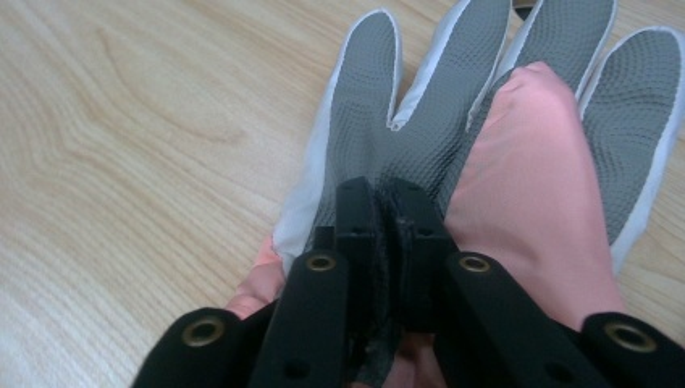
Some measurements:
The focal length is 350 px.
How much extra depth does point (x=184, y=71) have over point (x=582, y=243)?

66 millimeters

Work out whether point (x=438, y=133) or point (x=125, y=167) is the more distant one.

point (x=125, y=167)

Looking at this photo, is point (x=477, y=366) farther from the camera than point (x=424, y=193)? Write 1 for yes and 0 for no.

0

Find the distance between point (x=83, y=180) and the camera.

128 millimeters

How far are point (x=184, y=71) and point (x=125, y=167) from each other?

51 millimeters

